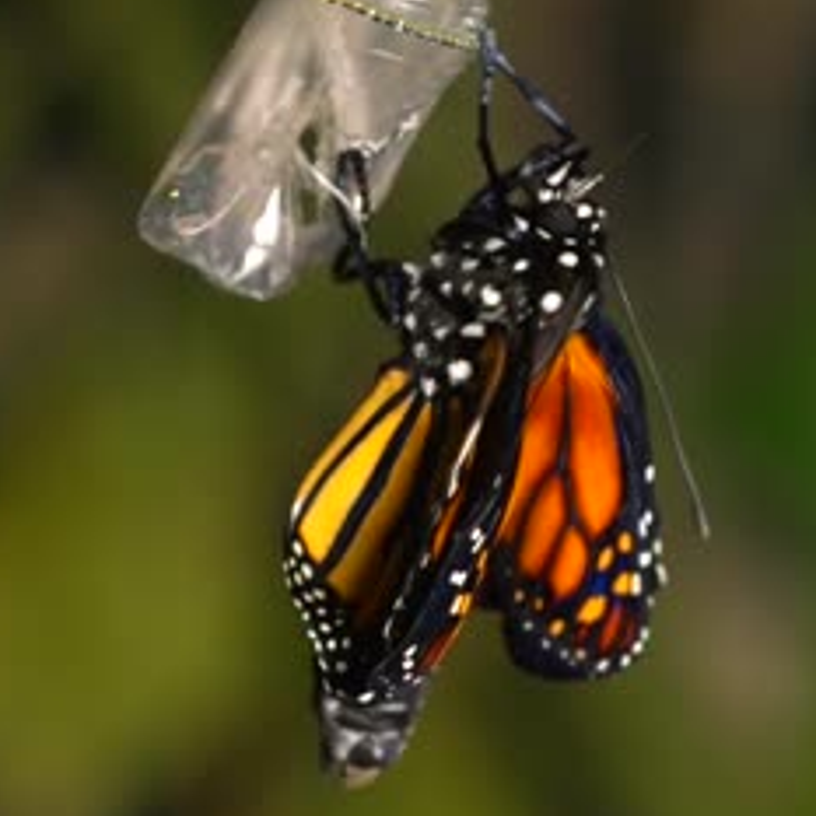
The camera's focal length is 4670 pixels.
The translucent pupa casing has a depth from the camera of 10.5 inches.
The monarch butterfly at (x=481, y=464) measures 0.8 inches across.
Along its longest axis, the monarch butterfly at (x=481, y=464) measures 1.7 inches.
